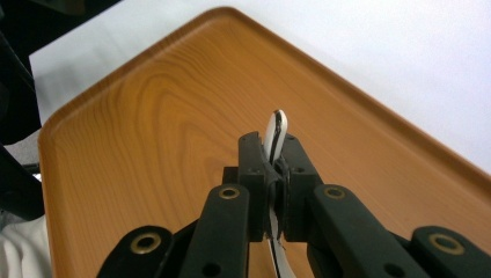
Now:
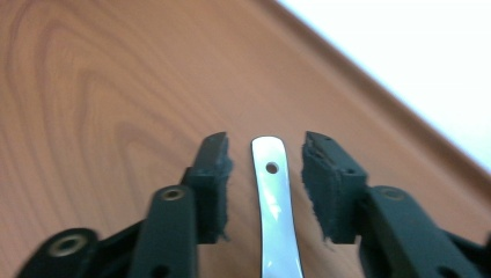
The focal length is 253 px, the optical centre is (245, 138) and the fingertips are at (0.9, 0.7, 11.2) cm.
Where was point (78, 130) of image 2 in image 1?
[180, 163]
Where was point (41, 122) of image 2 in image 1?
[156, 158]
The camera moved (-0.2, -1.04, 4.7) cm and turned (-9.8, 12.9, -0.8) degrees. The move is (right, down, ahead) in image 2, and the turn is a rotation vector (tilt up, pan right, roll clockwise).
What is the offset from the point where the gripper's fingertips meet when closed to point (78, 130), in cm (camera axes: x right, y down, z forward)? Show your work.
Match in image 1: (180, 163)
Lens distortion: small, but the point shifts too little to triangulate reliably
Estimated depth ≈ 14.9 cm
Right of the camera = (x − centre x) × depth ÷ focal length = (78 − 245) × 14.9 ÷ 253 = -9.8 cm
Down from the camera = (y − centre y) × depth ÷ focal length = (130 − 138) × 14.9 ÷ 253 = -0.5 cm
From the fingertips = (right, down, depth) − fingertips = (-9.8, -0.5, 14.9) − (0.9, 0.7, 11.2) = (-10.7, -1.2, 3.7) cm
Between the fingers? no
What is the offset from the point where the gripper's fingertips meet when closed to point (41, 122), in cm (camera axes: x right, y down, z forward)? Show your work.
Match in image 1: (156, 158)
Lens distortion: small
Without the rotation = (156, 158) rotated by (9.8, -12.9, 0.8) degrees = (85, 112)
Disparity in x = 85 − 41 = 44 px
Pixels from centre = 85 − 245 = -160 px
Depth = (focal length × move right − pixels from centre × move ahead) ÷ disparity = (253 × (-0.2) − (-160) × 4.7) ÷ 44 = (-50.6 − (-752)) ÷ 44 = 701.4 ÷ 44 = 15.9 cm
Right of the camera ≈ -13.0 cm
Down from the camera ≈ -1.0 cm
From the fingertips = (right, down, depth) − fingertips = (-13.0, -1.0, 15.9) − (0.9, 0.7, 11.2) = (-13.9, -1.7, 4.7) cm
Between the fingers? no
